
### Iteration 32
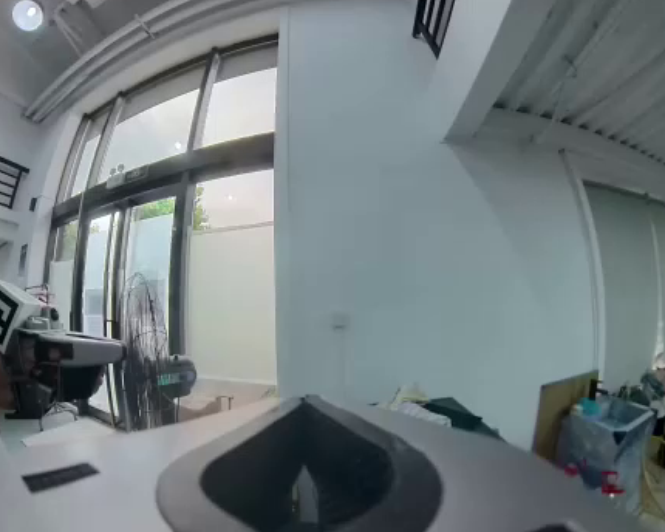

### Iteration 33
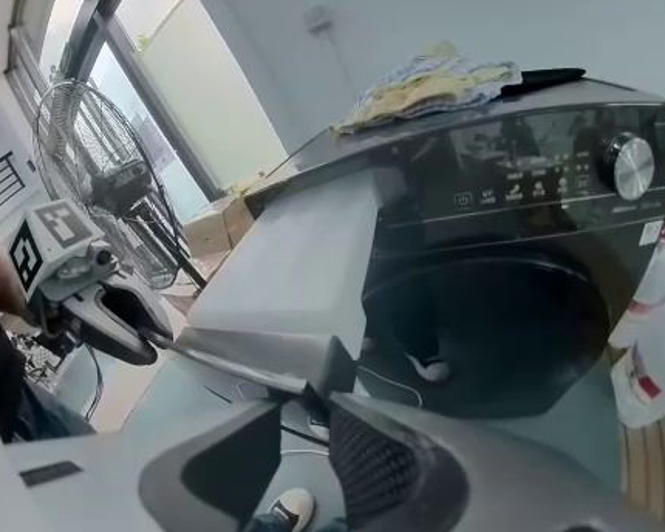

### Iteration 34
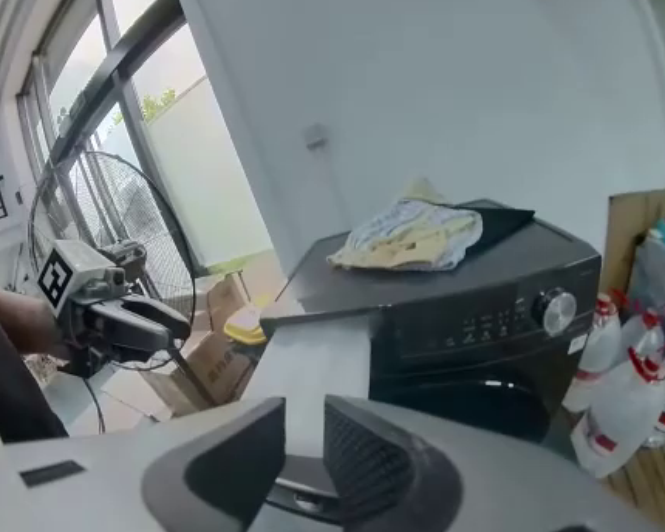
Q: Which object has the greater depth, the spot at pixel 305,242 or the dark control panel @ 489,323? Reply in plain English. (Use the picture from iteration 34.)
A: I think the spot at pixel 305,242.
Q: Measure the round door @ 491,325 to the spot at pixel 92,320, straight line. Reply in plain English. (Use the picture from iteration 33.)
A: It comes to 1.6 feet.
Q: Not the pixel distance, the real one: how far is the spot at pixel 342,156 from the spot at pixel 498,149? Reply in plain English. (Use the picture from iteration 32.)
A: I get 3.8 feet.
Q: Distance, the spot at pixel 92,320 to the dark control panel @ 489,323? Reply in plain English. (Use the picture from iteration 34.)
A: Best guess: 1.7 feet.
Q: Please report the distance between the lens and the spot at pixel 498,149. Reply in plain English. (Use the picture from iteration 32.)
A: Roughly 4.8 feet from the viewpoint.
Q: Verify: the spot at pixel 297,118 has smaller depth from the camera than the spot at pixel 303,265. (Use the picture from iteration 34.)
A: No
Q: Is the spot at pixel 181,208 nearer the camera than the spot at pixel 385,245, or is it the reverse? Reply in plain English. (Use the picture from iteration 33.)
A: That's the spot at pixel 385,245.
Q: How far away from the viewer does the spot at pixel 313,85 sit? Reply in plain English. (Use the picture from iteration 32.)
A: Depth: 5.4 feet.
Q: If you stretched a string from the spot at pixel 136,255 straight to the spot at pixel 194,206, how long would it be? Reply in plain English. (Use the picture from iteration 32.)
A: 2.6 feet or so.
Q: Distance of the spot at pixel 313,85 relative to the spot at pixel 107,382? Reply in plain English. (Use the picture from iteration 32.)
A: Somewhere around 11.2 feet.
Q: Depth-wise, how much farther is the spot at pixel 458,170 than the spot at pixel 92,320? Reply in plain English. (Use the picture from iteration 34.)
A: Something like 2.4 feet.
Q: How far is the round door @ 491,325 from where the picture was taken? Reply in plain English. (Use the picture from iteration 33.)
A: I'd say 1.0 feet.
